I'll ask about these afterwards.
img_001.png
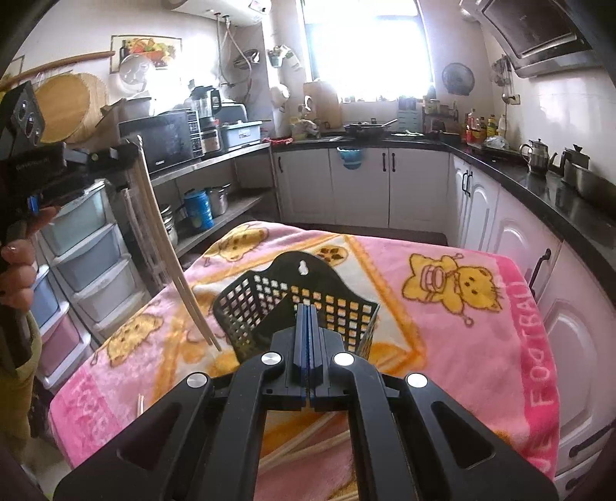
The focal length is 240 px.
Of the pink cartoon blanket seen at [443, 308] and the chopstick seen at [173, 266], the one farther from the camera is the pink cartoon blanket.
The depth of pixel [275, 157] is 166 cm.
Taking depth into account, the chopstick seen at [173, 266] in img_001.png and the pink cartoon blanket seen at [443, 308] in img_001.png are 40 cm apart.
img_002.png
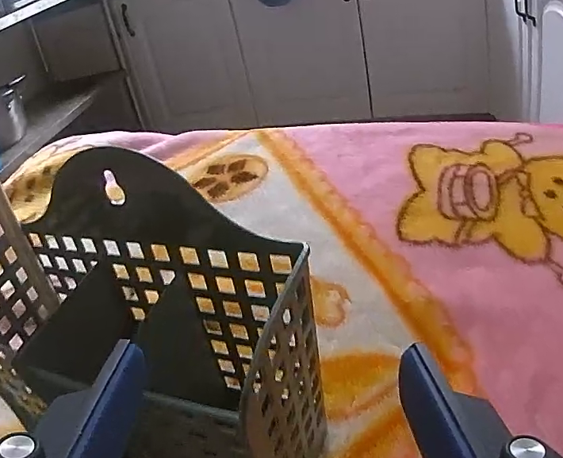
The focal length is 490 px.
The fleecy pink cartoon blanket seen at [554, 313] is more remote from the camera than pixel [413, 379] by 17 cm.
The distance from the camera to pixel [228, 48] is 157 cm.
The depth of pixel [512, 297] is 30 cm.
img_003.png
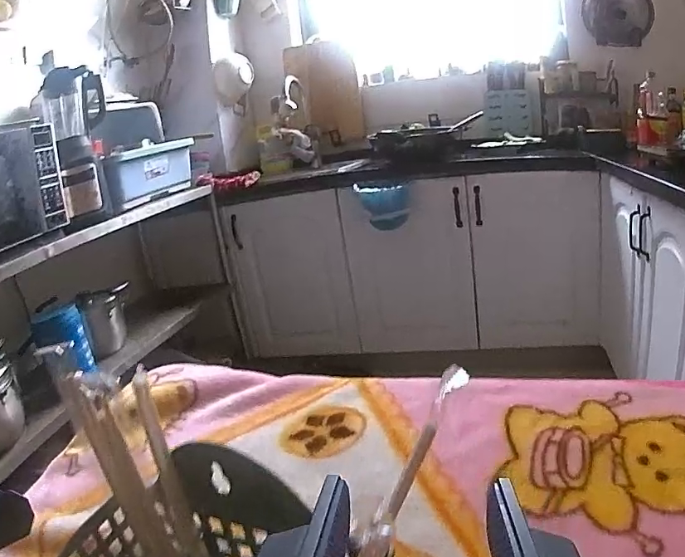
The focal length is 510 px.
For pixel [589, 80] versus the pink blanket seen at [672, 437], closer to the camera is the pink blanket seen at [672, 437].
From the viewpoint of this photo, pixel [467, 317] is 164 cm away.
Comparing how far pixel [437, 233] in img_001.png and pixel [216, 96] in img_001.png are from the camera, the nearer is pixel [216, 96] in img_001.png.
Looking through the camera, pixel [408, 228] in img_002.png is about 37 cm away.
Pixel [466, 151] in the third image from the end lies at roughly 89 cm from the camera.
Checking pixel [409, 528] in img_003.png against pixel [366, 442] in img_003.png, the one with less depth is pixel [409, 528] in img_003.png.
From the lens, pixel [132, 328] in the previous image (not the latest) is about 25 cm away.
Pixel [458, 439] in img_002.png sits 8 cm from the camera.
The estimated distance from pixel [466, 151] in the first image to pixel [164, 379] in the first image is 138 cm.
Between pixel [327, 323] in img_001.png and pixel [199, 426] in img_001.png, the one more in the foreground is pixel [199, 426] in img_001.png.
